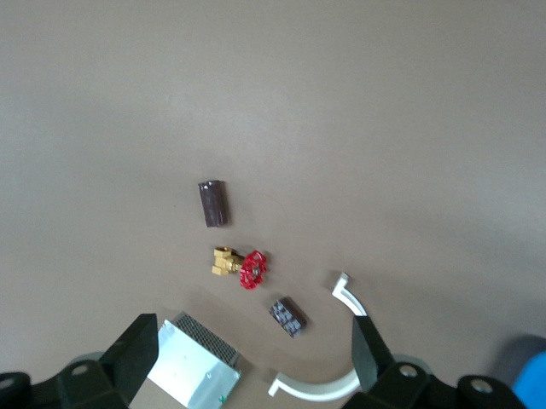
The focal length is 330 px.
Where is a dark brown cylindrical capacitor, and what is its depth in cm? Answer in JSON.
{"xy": [211, 189], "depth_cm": 44.0}
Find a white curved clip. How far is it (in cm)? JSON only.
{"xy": [330, 391], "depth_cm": 43.5}
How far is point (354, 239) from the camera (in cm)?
42.7
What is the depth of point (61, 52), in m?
0.496
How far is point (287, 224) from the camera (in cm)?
44.5
